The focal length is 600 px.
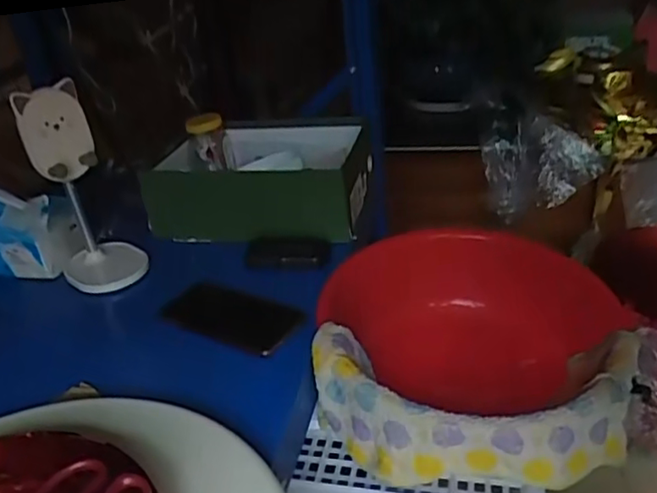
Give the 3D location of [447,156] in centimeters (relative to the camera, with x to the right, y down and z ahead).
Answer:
(31.9, -24.2, 162.4)

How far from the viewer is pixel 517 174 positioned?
1.440 meters

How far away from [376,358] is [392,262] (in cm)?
14.6

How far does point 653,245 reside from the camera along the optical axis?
4.098ft

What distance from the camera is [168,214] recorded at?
87.6 centimetres

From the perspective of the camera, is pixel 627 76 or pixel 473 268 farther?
pixel 627 76

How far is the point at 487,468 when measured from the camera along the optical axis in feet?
1.799

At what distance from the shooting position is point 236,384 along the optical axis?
26.31 inches

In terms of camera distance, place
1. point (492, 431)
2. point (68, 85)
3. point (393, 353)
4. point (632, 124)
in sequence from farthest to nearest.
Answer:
point (632, 124) → point (393, 353) → point (68, 85) → point (492, 431)

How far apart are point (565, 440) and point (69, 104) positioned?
66.7 cm

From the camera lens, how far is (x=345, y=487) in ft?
2.045

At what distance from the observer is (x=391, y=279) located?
2.546 feet

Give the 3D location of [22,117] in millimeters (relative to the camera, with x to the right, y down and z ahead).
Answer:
(-364, -154, 721)

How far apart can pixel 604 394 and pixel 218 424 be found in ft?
1.145

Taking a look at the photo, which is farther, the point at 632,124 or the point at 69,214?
the point at 632,124

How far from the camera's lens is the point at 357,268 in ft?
2.493

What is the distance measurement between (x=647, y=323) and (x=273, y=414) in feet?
2.549

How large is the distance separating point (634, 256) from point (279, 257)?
823 mm

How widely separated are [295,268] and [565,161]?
81.5 cm

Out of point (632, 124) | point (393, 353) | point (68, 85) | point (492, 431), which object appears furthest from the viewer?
point (632, 124)

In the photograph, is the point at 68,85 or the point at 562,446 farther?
the point at 68,85

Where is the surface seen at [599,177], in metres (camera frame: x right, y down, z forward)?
(0.600, -0.152, 1.335)

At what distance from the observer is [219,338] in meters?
0.664
